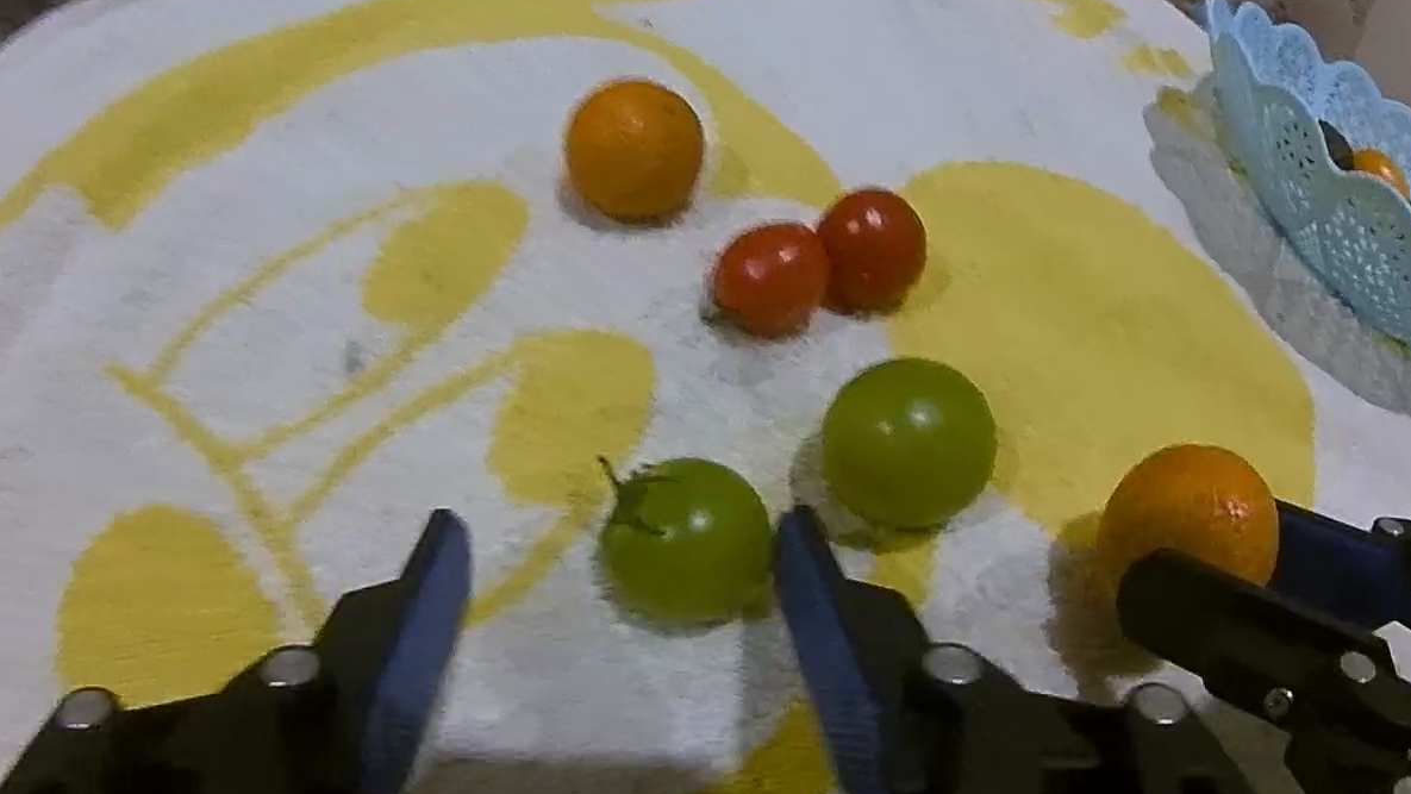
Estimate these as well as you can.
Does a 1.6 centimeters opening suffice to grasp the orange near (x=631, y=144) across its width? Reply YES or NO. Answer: NO
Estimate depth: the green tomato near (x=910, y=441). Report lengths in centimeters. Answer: 12.3
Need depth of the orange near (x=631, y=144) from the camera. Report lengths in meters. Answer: 0.183
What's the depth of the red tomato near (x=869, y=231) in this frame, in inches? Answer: 6.5
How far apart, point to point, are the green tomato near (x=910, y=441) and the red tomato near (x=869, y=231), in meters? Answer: 0.062
